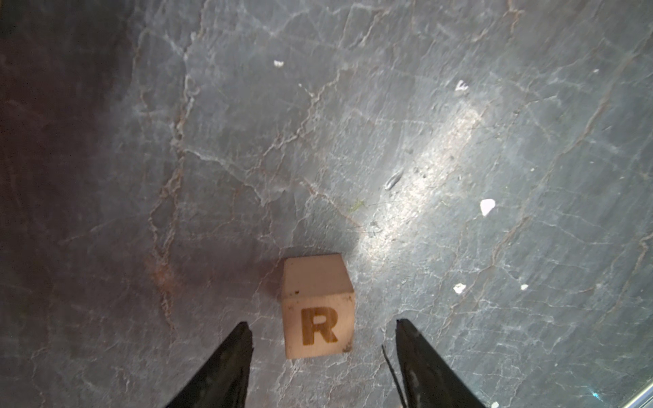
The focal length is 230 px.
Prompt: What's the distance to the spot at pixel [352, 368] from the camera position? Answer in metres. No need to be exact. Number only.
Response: 0.15

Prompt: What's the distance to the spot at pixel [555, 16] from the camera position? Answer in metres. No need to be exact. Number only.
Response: 0.10

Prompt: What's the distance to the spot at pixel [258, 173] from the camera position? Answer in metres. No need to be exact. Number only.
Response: 0.10

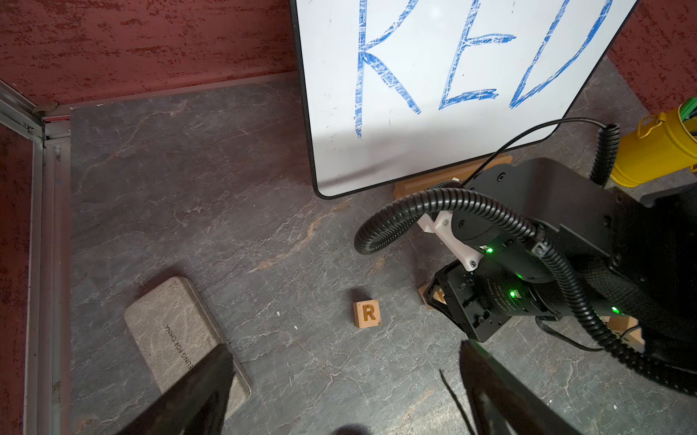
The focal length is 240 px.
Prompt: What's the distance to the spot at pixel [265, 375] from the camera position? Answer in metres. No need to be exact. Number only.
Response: 0.30

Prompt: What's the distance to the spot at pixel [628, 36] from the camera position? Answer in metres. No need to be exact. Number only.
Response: 0.58

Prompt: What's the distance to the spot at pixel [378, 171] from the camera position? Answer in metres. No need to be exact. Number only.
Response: 0.33

